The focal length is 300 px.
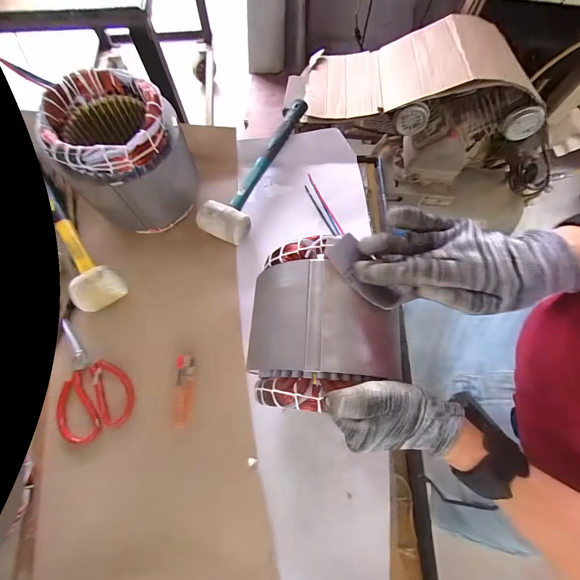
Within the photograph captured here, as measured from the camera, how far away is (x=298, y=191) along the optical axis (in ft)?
1.61

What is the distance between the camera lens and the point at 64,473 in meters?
0.34

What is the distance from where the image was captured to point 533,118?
0.71m

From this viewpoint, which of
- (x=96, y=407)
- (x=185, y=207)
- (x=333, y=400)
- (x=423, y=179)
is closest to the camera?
(x=333, y=400)

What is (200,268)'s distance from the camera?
453 millimetres

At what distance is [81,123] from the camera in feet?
1.20

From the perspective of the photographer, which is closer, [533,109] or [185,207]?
[185,207]

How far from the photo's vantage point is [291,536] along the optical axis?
32.5 cm

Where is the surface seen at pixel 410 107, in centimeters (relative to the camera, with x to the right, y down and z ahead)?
(28.4, -43.1, 70.1)

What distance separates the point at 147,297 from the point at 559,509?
18.90 inches

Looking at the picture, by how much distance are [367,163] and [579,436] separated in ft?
1.44

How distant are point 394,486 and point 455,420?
15.4 cm

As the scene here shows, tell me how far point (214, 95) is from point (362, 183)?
158.2cm

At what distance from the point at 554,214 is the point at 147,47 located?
1.82 metres

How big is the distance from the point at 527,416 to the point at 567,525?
0.286 ft

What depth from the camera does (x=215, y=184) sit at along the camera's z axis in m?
0.49

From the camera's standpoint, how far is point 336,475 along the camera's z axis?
34.8 centimetres

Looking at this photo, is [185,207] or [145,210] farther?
[185,207]

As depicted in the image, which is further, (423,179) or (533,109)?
(423,179)

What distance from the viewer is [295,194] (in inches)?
19.30

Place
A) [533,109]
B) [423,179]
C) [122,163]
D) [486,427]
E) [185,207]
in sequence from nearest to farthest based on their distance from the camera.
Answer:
1. [486,427]
2. [122,163]
3. [185,207]
4. [533,109]
5. [423,179]

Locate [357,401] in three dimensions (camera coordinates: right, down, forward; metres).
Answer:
(0.052, 0.086, 0.228)

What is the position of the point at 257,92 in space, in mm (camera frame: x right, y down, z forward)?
(-160, -969, 1457)
